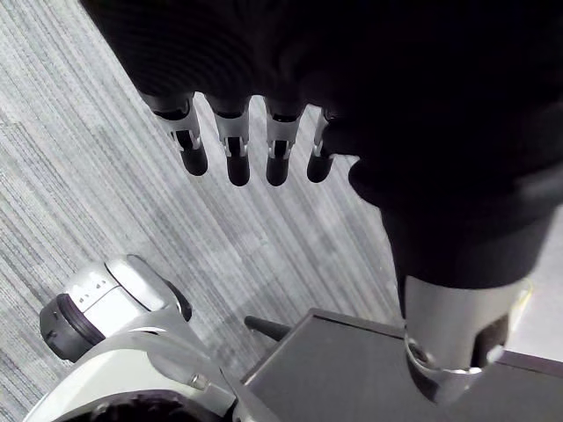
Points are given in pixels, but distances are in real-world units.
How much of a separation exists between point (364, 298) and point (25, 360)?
0.832 meters

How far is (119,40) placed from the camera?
6.0 centimetres

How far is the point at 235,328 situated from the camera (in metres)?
0.656

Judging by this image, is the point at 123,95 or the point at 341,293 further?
the point at 341,293

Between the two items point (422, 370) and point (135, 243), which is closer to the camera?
point (422, 370)

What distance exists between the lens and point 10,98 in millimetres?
484

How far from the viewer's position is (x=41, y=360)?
47.1 centimetres

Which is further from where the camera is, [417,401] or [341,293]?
[341,293]

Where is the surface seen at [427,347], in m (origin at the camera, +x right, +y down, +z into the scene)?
(0.035, 0.032, 0.067)

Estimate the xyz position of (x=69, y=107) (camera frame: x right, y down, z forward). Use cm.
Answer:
(-43.9, -22.6, 52.9)

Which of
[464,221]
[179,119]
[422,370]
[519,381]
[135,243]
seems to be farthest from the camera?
[135,243]

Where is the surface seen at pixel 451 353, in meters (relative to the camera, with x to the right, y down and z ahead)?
(0.040, 0.032, 0.064)

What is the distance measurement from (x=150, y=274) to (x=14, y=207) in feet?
1.362

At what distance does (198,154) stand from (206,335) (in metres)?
0.571

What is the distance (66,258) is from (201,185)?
0.301 meters

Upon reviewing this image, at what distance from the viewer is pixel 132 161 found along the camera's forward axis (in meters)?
0.576

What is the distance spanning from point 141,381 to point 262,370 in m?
0.362

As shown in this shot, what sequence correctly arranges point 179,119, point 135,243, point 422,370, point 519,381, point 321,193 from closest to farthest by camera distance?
point 422,370 → point 179,119 → point 519,381 → point 135,243 → point 321,193

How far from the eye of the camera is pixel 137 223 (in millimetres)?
570

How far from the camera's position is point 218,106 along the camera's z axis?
106 millimetres

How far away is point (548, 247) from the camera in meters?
0.878

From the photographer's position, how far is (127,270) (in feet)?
0.784

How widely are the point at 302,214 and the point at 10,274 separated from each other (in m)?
0.636
